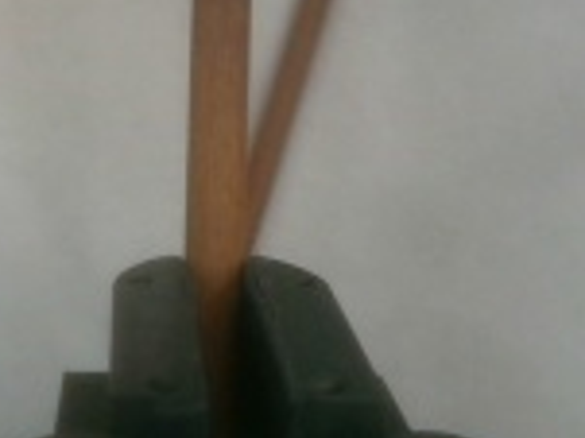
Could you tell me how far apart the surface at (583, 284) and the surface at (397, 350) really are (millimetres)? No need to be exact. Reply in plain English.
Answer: approx 39mm
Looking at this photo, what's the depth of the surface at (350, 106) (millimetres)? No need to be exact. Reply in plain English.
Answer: Looks like 173mm.
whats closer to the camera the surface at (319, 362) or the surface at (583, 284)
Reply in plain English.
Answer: The surface at (319, 362) is closest.
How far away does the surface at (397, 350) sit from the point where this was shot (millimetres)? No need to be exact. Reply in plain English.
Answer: Somewhere near 170mm.
